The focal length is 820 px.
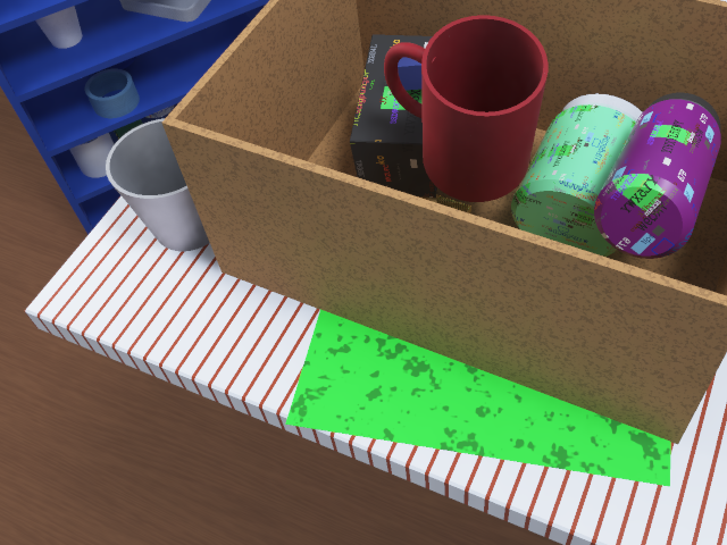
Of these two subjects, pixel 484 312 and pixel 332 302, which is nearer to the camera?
pixel 484 312

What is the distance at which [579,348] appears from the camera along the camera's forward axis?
52.5 cm

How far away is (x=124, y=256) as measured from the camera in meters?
0.708

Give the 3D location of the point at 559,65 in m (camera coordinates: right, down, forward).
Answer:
(0.165, -0.174, 0.680)

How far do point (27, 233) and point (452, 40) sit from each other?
1.594 m

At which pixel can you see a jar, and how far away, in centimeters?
(574, 172), 59.5 centimeters

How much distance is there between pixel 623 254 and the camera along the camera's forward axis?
0.656m

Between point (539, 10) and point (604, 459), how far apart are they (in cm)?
35.2

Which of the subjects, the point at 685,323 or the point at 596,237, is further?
the point at 596,237

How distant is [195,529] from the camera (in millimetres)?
1463

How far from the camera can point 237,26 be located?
181.1 centimetres

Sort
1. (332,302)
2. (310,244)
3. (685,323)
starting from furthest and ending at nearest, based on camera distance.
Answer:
(332,302)
(310,244)
(685,323)

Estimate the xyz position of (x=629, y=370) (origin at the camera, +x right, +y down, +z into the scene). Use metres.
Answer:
(0.171, 0.063, 0.519)

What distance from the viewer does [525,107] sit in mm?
506

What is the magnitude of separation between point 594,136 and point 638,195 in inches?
4.84

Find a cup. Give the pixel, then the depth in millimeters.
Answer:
[156, 174], 709 millimeters

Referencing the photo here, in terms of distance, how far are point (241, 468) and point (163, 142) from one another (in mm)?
954

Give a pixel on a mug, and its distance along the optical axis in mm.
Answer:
[482, 82], 594 mm

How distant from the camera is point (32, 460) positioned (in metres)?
1.574

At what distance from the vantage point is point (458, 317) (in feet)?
1.859
